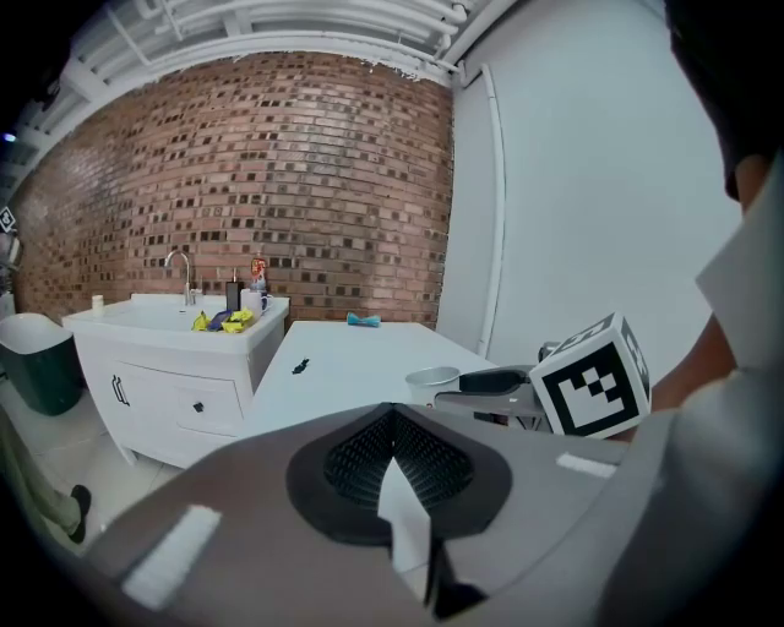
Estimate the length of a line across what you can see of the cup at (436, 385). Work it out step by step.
Actual span ≈ 6.0 cm
Endpoints: (410, 392), (458, 381)
Span in pixels = √((458 - 410)² + (392 - 381)²) = 49 px
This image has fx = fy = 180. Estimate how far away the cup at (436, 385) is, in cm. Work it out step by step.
Depth = focal length × actual span / span in pixels = 180 × 6.0 / 49 = 22.0 cm
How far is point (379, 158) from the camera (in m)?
0.82
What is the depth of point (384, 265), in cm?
94.7
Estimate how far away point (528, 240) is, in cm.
56.5
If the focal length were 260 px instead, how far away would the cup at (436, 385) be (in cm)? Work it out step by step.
Depth = focal length × actual span / span in pixels = 260 × 6.0 / 49 = 31.8 cm
